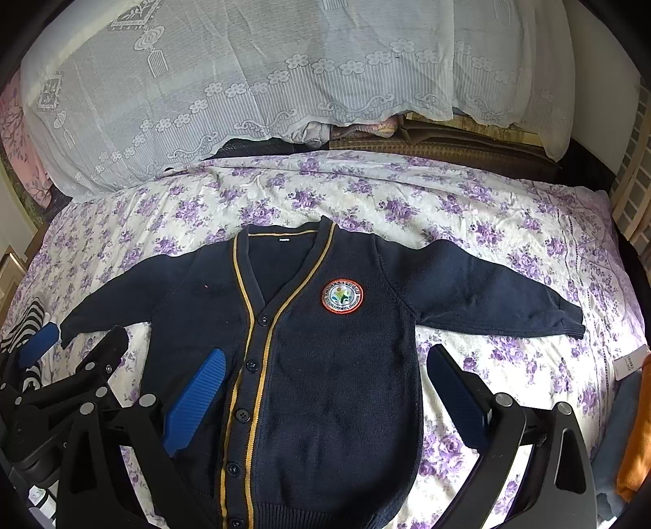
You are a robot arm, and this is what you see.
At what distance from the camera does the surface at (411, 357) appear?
The surface at (411, 357) sits about 252 mm away.
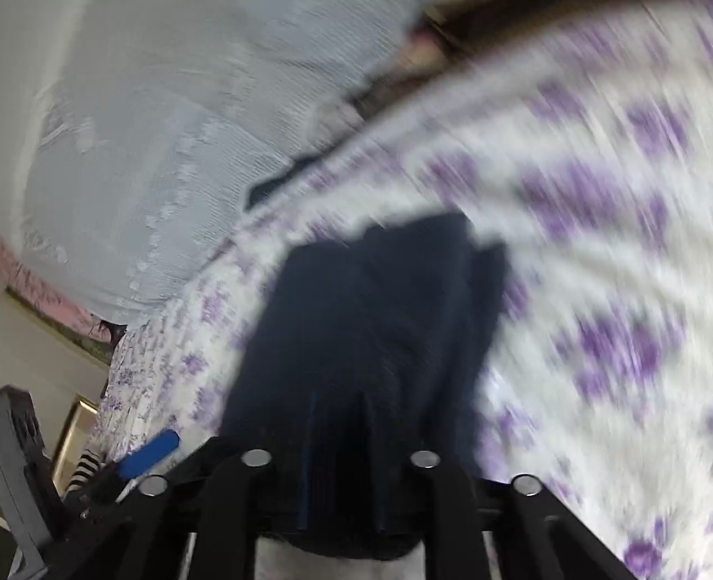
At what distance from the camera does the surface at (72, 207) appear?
The surface at (72, 207) sits about 612 mm away.
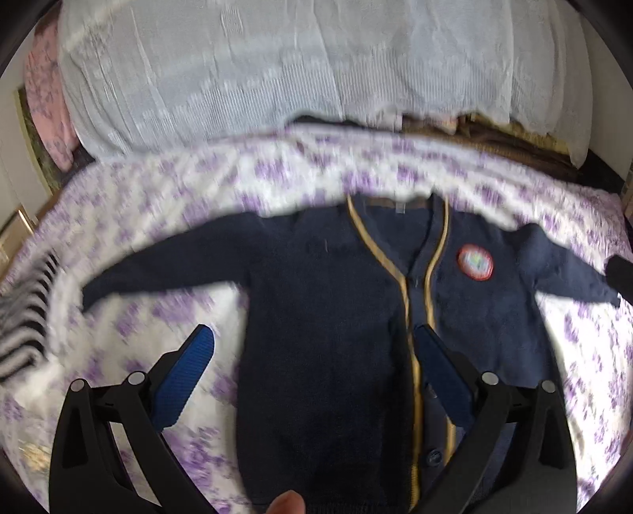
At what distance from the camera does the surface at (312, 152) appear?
The surface at (312, 152) sits about 450 mm away.
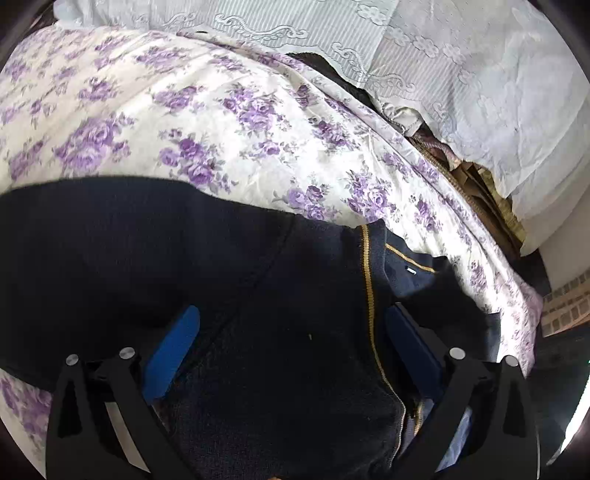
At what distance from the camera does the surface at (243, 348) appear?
The surface at (243, 348) sits about 114 mm away.
